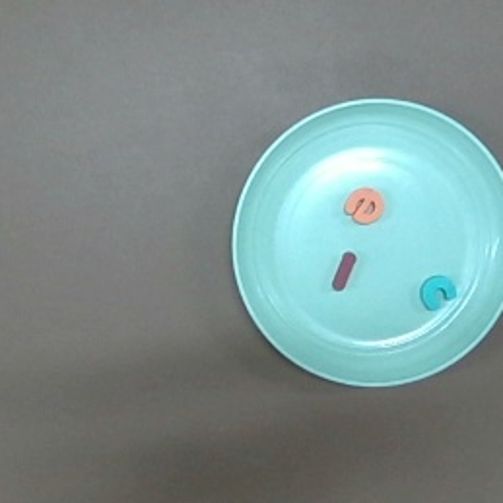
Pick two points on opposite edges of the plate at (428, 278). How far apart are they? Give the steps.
Actual size ≈ 19.7 cm
Edges: (376, 100), (376, 385)
Size in the image = 385 - 100 = 285 px
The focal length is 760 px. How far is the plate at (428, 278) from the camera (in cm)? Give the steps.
Depth = focal length * actual size / size in the image = 760 * 19.7 / 285 = 52.5 cm
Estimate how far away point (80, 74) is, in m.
0.530
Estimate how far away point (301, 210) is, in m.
0.531
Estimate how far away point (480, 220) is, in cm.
52.6
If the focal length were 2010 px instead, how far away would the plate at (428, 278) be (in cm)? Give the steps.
Depth = focal length * actual size / size in the image = 2010 * 19.7 / 285 = 138.9 cm
